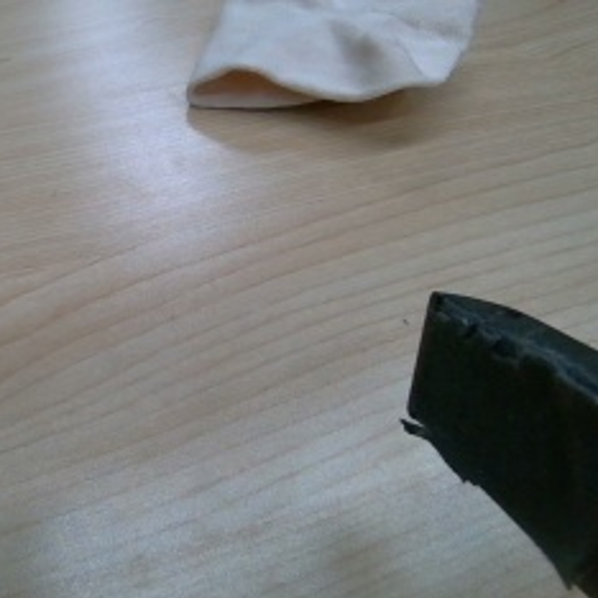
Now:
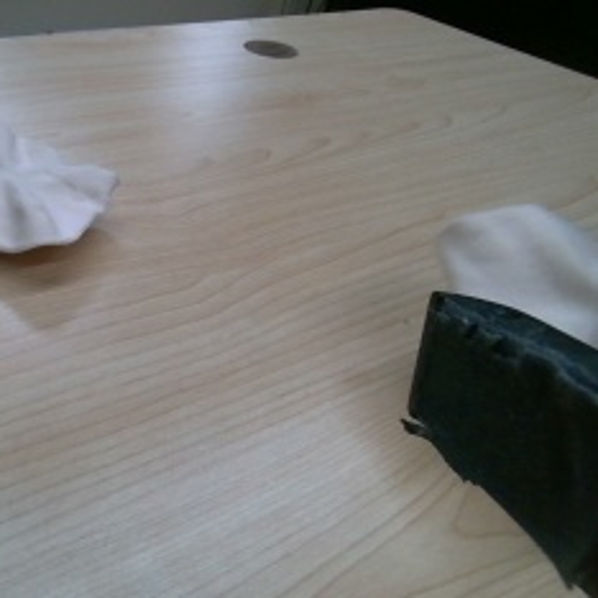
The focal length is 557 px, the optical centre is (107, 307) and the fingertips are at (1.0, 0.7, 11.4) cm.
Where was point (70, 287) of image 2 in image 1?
[428, 145]
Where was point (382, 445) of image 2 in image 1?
out of view
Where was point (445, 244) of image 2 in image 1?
out of view
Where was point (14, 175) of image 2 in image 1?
[336, 14]
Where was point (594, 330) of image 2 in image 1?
out of view
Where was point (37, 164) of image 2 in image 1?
[356, 3]
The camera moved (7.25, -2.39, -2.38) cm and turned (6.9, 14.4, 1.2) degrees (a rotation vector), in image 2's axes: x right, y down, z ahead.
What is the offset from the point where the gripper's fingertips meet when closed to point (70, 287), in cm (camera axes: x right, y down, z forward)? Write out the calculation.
Match in image 1: (428, 145)
Lens distortion: small
Corrected for the turn = (428, 145) rotated by (-6.9, -14.4, -1.2) degrees = (254, 224)
Parallax in x = 254 - 70 = 184 px
Pixels from centre = 254 - 107 = 147 px
Depth = (focal length × move right - pixels from centre × move ahead) / parallax = (557 × 7.25 - 147 × (-2.38)) / 184 = (4038.25 - (-349.86)) / 184 = 4388.11 / 184 = 23.8 cm
Right of the camera = (x - centre x) × depth / focal length = (70 - 107) × 23.8 / 557 = -1.6 cm
Down from the camera = (y - centre y) × depth / focal length = (287 - 307) × 23.8 / 557 = -0.9 cm
Offset = (right, down, depth) - fingertips = (-1.6, -0.9, 23.8) - (1.0, 0.7, 11.4) = (-2.6, -1.6, 12.4) cm
Is that point where the fingertips would close? no
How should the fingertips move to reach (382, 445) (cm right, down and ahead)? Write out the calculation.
Match in image 1: out of view, so can't triangulate
Depth ≈ 18.7 cm
Right of the camera = (x - centre x) × depth / focal length = (382 - 107) × 18.7 / 557 = 9.2 cm
Down from the camera = (y - centre y) × depth / focal length = (445 - 307) × 18.7 / 557 = 4.6 cm
Offset = (right, down, depth) - fingertips = (9.2, 4.6, 18.7) - (1.0, 0.7, 11.4) = (8.2, 3.9, 7.3) cm
Is that point where the fingertips would close? no
